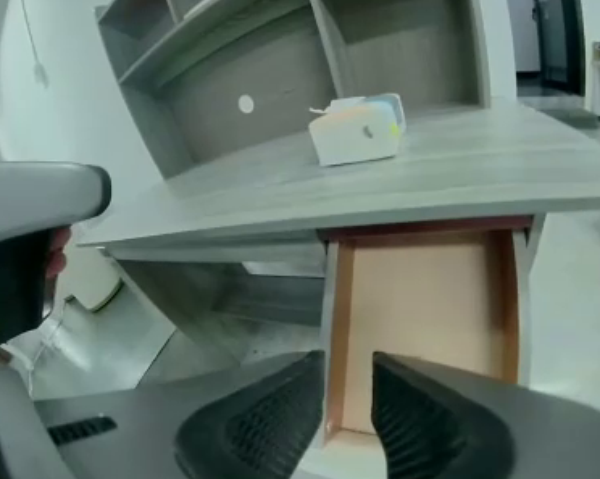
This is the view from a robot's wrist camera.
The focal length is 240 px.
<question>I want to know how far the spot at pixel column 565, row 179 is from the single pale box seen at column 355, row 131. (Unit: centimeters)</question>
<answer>18.4 cm.</answer>
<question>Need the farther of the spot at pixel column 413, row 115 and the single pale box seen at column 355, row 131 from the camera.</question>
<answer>The spot at pixel column 413, row 115.</answer>
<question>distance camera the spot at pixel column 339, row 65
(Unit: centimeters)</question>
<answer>37.4 cm.</answer>
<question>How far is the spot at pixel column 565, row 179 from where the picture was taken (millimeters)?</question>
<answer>101 mm.</answer>
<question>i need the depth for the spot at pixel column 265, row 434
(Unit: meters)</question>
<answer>0.074 m.</answer>
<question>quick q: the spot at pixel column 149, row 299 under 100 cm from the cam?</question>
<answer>Yes.</answer>
